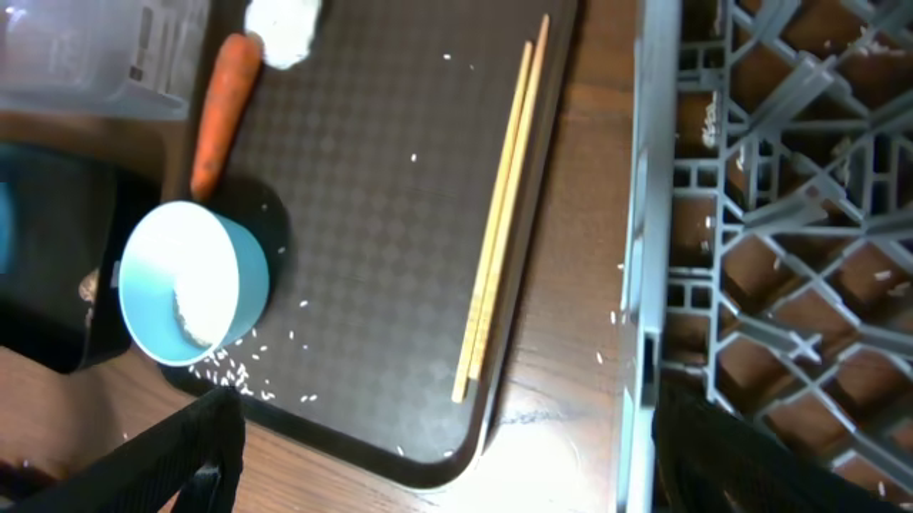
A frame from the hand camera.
Camera's-eye view: which sideways move, right or left, would risk hitting the carrot?
Answer: left
With pixel x increasing to the right, is the carrot's x-coordinate minus the image centre's x positive or negative?
Answer: negative
